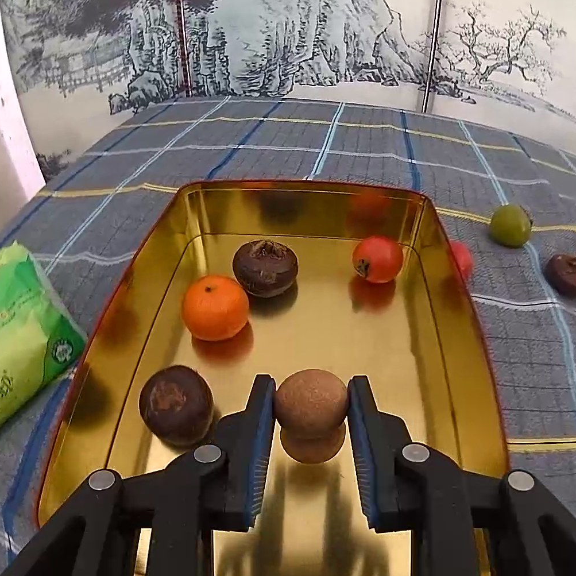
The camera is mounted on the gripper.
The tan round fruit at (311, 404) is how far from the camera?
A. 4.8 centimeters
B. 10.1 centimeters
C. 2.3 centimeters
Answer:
B
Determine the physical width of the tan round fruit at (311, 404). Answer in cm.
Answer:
2.2 centimeters
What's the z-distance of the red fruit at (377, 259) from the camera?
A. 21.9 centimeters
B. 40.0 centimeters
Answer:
A
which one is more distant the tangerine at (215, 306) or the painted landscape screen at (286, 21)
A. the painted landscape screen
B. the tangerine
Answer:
A
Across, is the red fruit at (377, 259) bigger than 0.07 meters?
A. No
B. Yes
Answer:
A
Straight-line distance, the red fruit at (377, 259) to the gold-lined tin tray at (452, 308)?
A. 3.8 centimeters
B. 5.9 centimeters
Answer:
B
